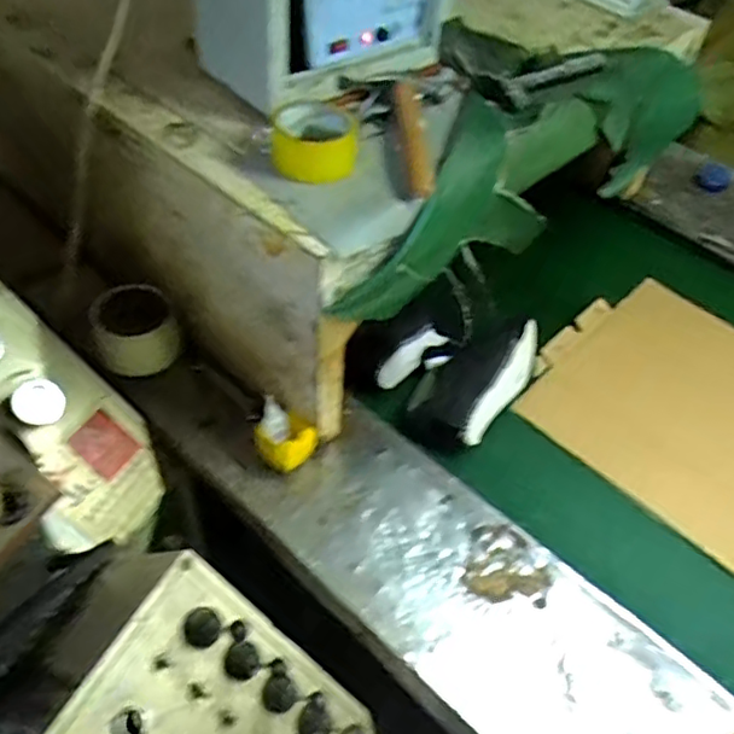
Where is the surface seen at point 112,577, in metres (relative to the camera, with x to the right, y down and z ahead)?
(-0.308, 0.255, 0.851)

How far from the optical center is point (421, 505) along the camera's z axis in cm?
91.1

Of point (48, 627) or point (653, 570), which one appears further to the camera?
point (653, 570)

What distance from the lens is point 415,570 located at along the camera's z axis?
33.88 inches

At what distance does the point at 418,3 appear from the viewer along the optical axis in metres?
0.922

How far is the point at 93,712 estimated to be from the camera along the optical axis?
0.645 meters

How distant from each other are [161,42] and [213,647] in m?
0.733

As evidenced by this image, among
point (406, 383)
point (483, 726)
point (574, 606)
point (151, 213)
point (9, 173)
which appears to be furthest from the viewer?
point (9, 173)

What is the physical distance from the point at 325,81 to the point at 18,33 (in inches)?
17.60

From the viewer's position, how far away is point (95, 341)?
959mm

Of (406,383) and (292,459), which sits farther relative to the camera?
(406,383)

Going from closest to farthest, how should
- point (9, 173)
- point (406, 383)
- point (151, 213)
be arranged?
point (151, 213) → point (406, 383) → point (9, 173)

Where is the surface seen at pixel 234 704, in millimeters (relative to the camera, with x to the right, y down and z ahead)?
(-136, 348, 726)

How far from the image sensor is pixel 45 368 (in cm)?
90.9

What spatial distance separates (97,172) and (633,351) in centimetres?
87.8

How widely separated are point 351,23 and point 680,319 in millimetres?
737

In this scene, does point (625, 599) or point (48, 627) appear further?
point (625, 599)

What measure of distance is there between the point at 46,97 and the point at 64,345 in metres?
0.356

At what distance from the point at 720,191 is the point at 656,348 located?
388 millimetres

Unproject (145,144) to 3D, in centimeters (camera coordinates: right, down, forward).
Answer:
(-26.1, -26.2, 82.7)

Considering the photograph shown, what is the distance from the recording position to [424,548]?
34.47 inches

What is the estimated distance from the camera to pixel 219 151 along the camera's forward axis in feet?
2.665

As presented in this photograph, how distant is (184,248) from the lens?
90.8 centimetres
